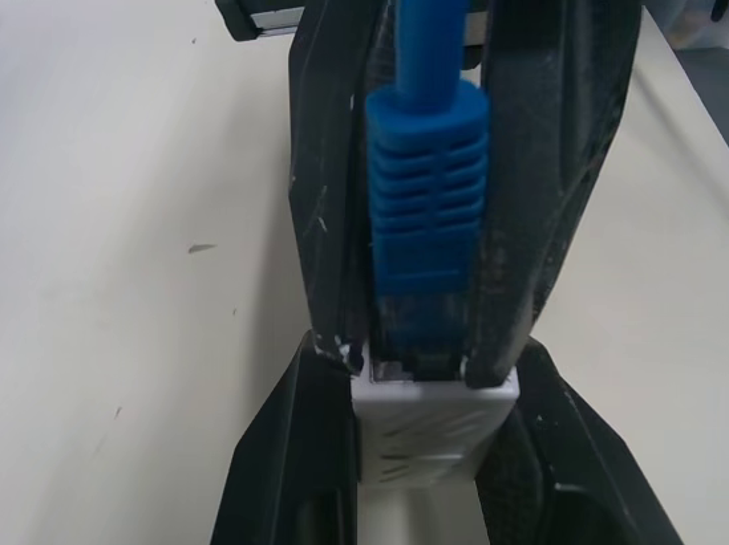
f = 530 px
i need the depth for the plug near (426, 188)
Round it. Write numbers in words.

two inches

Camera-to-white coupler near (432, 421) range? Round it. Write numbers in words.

three inches

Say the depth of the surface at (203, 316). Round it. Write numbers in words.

five inches

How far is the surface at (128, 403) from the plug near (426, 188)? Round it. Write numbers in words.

four inches

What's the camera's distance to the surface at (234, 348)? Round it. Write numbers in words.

five inches

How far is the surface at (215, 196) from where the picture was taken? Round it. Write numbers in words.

six inches

